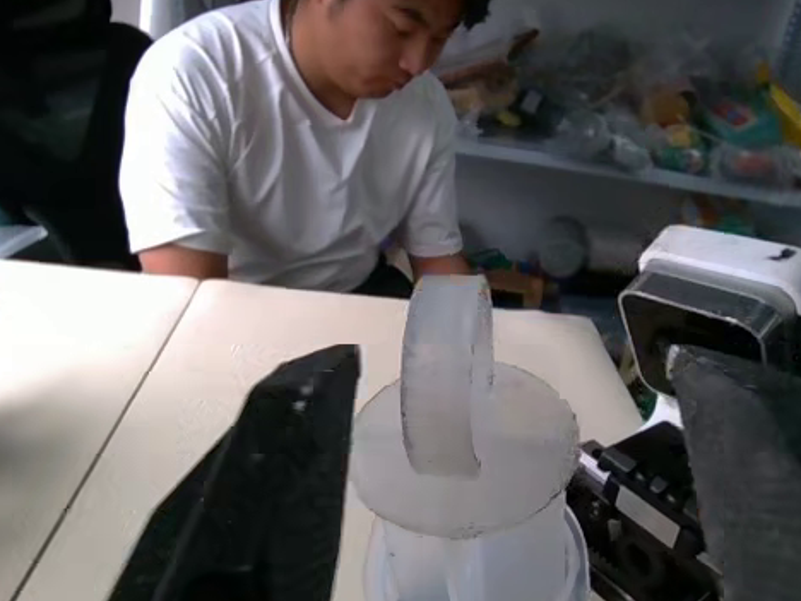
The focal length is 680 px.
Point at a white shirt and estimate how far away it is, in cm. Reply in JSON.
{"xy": [303, 129], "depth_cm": 85.1}
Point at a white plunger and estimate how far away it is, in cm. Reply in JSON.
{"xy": [445, 379], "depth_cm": 9.3}
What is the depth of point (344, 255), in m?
0.98
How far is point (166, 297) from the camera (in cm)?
59.7
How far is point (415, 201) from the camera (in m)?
1.01
